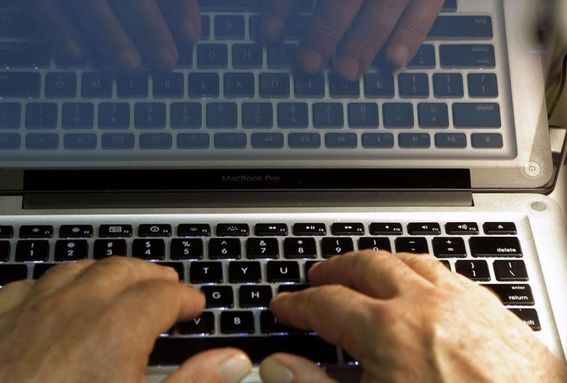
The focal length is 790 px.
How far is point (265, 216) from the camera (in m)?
0.408
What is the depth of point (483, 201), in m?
0.414
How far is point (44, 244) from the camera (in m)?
0.393
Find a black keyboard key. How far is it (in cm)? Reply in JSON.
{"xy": [244, 343], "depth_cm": 36.6}
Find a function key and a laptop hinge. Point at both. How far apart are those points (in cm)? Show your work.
Function key: pixel (386, 229), depth ~ 40.2 cm
Laptop hinge: pixel (250, 200), depth ~ 41.3 cm
Difference in the image plane ~ 7.1 cm
Depth difference = 41.3 - 40.2 = 1.1 cm
Distance = sqrt(difference in the image plane**2 + depth difference**2) = sqrt(7.1**2 + 1.1**2) = 7.2 cm
